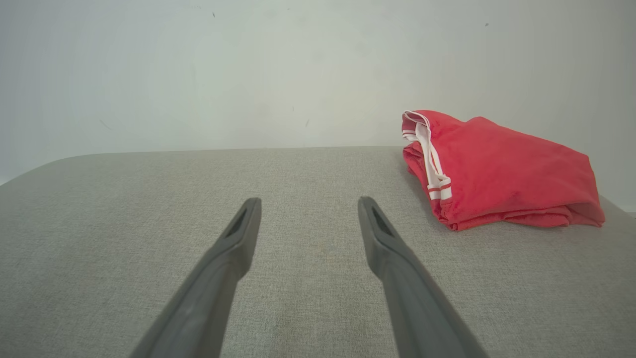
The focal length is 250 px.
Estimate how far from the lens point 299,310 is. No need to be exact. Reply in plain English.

Maybe 177 millimetres.

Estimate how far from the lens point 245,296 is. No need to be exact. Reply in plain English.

Maybe 183 millimetres.

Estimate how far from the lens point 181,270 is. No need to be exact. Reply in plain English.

Maybe 199 millimetres.

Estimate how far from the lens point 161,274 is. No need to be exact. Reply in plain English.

Maybe 197 millimetres.

